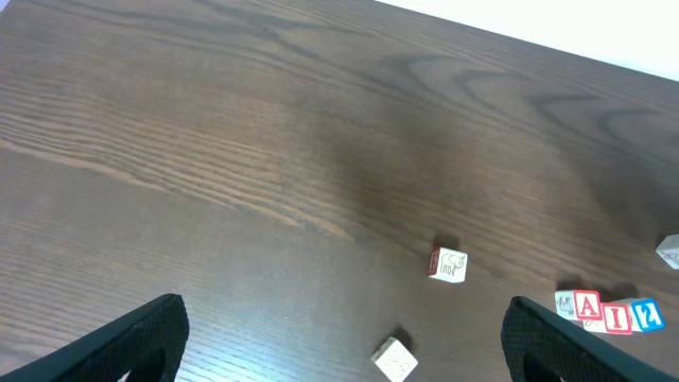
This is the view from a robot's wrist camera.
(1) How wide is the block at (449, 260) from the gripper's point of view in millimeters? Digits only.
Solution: 35
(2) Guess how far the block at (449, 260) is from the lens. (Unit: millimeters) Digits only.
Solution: 362
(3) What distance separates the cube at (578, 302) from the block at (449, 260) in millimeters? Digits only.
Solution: 144
